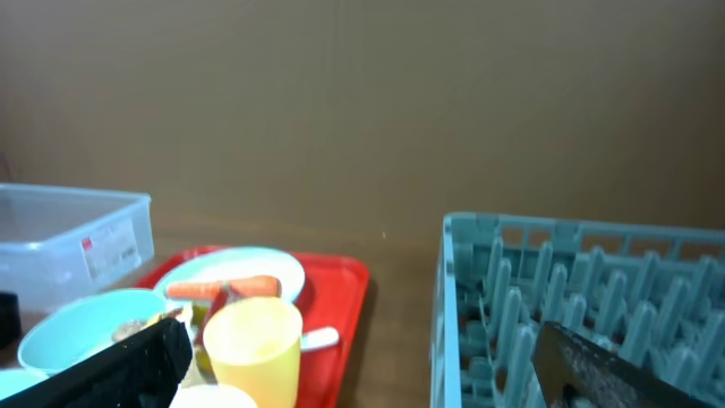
Is the yellow cup less than 59 cm from where the fingers end? Yes.
The light blue plate at 76,329 is how far from the camera? Tell me briefly. Around 38.0 cm.
sideways offset the light blue plate at 76,329 vs gripper
Tell me briefly. That's 29.7 cm to the left.
